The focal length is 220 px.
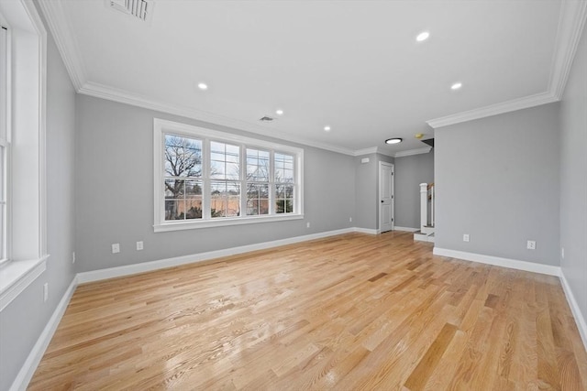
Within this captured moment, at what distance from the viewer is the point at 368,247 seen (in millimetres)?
4734

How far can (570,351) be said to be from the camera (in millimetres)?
1562

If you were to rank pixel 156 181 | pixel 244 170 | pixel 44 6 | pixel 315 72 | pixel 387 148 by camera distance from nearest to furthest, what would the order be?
pixel 44 6 < pixel 315 72 < pixel 156 181 < pixel 244 170 < pixel 387 148

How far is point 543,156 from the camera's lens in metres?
3.15

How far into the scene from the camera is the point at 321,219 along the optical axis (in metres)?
5.86

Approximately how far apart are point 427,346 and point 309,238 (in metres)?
3.95

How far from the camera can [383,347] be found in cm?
161

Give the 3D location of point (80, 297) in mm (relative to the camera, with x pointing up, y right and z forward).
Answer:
(-1087, -2277, 2398)

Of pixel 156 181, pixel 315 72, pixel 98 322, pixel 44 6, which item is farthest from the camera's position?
pixel 156 181

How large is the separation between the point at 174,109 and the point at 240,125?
3.69 ft

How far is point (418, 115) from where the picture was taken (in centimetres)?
384

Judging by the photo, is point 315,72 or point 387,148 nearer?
point 315,72

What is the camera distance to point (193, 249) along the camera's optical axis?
3654mm

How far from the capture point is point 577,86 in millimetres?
2037

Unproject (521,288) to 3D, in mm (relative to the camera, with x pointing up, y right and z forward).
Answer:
(-1092, 2659, 2621)

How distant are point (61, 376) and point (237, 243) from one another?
2.88 m

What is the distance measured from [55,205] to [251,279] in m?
2.07

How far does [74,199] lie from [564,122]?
5956 millimetres

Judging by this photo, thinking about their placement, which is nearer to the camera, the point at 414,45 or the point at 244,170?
the point at 414,45

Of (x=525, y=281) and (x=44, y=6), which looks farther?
(x=525, y=281)

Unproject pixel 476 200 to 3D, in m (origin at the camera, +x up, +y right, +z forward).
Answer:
(-0.09, 3.00, 3.68)

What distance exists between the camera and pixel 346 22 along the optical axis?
1.83 meters

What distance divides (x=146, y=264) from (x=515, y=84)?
5456mm
